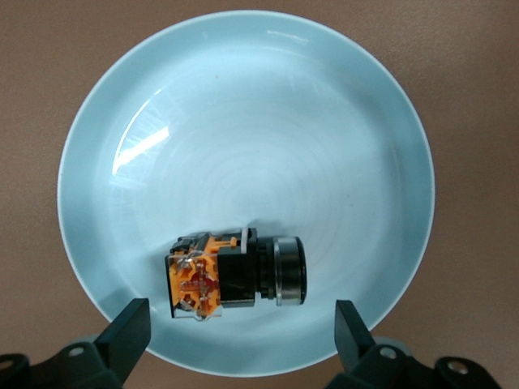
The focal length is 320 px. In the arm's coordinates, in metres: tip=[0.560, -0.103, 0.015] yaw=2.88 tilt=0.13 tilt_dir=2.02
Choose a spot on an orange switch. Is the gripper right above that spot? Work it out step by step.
Orange switch: at (235, 275)
Going straight down, the gripper lands at: (241, 299)
Gap right in the image ≈ -0.002 m
Gap up in the image ≈ 0.028 m
Image right, in the arm's axes = (cos(yaw), sin(yaw)) = (cos(2.88), sin(2.88)) = (-0.966, 0.259)
Image up, in the arm's axes = (-sin(yaw), cos(yaw)) = (-0.259, -0.966)
Move = gap right · image right + gap up · image up = -0.002 · (-0.966, 0.259) + 0.028 · (-0.259, -0.966) = (-0.005, -0.028) m
Target = tip + move = (0.560, -0.103) + (-0.005, -0.028) = (0.555, -0.131) m
Length of the move = √((-0.005)² + (-0.028)²) = 0.028 m
Lined up (within 0.02 m)? 0.028 ≥ 0.02, so no
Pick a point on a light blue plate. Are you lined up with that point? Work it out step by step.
Light blue plate: at (243, 121)
Going straight down, the gripper lands at: (241, 299)
Gap right in the image ≈ 0.004 m
Gap up in the image ≈ 0.100 m
Image right, in the arm's axes = (cos(yaw), sin(yaw)) = (cos(2.88), sin(2.88)) = (-0.966, 0.259)
Image up, in the arm's axes = (-sin(yaw), cos(yaw)) = (-0.259, -0.966)
Move = gap right · image right + gap up · image up = 0.004 · (-0.966, 0.259) + 0.100 · (-0.259, -0.966) = (-0.030, -0.096) m
Target = tip + move = (0.560, -0.103) + (-0.030, -0.096) = (0.530, -0.199) m
Length of the move = √((-0.030)² + (-0.096)²) = 0.101 m
Lined up (within 0.02 m)? 0.101 ≥ 0.02, so no
